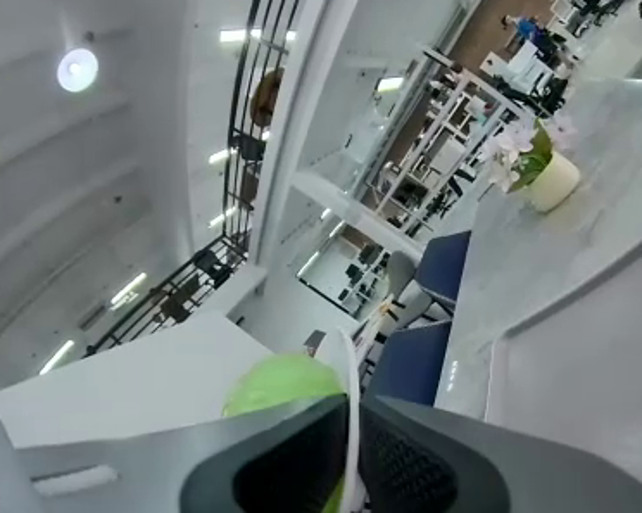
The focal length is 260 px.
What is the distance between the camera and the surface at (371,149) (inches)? 114.8 inches
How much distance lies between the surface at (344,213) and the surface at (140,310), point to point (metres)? 4.380 metres
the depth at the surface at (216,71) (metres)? 4.294 metres
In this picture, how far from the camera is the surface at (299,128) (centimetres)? 316.8 centimetres
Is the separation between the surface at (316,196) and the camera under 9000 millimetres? yes
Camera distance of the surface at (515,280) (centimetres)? 44.6 centimetres
